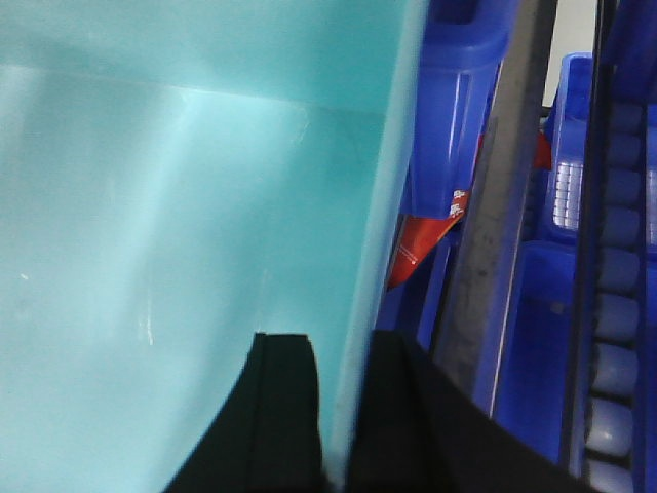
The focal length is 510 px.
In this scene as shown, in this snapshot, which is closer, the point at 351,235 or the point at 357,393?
the point at 357,393

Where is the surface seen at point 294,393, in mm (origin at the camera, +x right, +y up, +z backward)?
(-6, -28, -88)

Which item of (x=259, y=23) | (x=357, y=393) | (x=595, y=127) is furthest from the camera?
(x=595, y=127)

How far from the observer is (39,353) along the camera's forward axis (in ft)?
0.705

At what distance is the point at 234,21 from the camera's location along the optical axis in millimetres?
199

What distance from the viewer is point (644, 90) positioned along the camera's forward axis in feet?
1.367

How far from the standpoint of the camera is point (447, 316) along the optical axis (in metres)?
0.299

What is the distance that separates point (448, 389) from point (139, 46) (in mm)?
202

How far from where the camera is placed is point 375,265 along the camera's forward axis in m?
0.110

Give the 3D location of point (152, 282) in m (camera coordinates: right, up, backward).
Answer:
(-0.075, -0.023, -0.217)

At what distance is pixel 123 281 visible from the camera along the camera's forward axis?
21.8 centimetres

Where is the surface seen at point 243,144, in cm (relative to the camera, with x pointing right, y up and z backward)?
(-3.7, 3.8, -22.3)

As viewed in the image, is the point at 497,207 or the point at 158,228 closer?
the point at 158,228

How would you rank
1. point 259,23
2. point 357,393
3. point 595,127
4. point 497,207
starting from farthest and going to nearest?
point 595,127
point 497,207
point 259,23
point 357,393

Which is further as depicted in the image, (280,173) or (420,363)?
(280,173)

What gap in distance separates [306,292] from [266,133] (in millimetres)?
72

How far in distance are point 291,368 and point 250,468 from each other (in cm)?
2.7

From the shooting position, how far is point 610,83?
0.428m

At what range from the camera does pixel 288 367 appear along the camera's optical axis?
9.6 centimetres

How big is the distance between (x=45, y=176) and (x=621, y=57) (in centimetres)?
42.0

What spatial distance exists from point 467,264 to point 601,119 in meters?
0.206

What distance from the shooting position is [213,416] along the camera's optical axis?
8.57 inches
